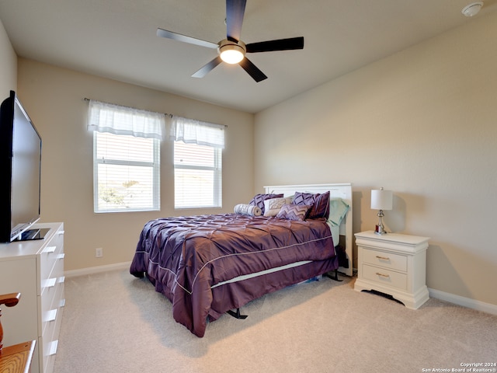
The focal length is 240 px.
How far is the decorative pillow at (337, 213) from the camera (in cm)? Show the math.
Opposite edges: (338, 197), (338, 226)
Actual span ≈ 37.8 cm
Span in the image = 226 - 197 = 29 px
Distance from the camera = focal length · actual span / span in the image = 240 · 37.8 / 29 = 312.8 cm
